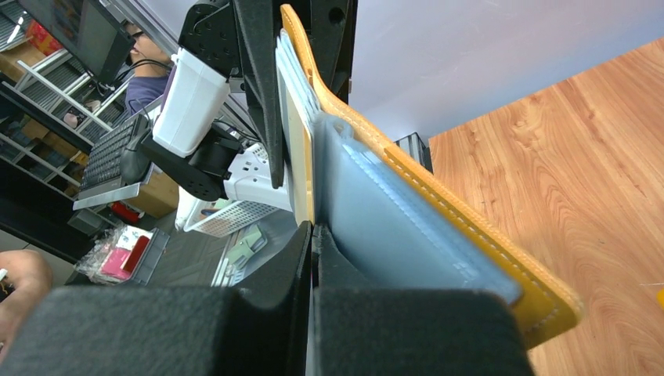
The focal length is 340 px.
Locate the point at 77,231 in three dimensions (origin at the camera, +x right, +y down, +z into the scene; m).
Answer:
(-2.936, 0.531, 3.903)

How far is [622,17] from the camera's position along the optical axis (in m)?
0.541

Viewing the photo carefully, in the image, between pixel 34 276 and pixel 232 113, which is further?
pixel 34 276

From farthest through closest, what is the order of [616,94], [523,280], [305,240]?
[616,94] > [305,240] > [523,280]

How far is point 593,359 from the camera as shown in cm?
33.8

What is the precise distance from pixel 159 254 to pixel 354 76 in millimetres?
3415

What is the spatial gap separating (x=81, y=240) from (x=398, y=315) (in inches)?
190.16

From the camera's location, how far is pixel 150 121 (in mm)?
632

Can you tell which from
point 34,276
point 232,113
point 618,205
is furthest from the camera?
point 34,276

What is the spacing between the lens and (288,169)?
17.7 cm

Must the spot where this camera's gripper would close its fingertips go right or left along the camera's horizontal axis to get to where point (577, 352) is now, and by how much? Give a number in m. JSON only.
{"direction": "right", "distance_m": 0.266}

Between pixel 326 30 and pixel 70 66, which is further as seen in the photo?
pixel 70 66

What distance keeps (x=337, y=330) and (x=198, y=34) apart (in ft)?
1.017

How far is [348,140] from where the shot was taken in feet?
0.315

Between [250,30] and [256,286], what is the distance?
131mm

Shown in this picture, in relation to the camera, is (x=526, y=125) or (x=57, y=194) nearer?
(x=526, y=125)

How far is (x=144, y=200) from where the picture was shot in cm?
398.5

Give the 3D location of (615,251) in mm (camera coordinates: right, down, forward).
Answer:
(330, 76, 383)

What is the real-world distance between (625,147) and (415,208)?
537 millimetres

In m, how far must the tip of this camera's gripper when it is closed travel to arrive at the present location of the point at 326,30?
0.098

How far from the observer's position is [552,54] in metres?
0.593

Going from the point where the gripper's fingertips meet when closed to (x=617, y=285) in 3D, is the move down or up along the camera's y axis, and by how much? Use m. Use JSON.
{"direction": "down", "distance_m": 0.089}

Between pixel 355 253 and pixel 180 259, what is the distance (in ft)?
10.954

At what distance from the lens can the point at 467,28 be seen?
585 millimetres

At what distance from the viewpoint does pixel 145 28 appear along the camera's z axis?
2.023 feet

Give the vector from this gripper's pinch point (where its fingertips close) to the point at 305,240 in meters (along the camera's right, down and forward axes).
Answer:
(-0.002, 0.000, -0.032)

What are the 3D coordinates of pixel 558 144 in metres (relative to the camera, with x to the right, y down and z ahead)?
(0.355, -0.064, 0.516)
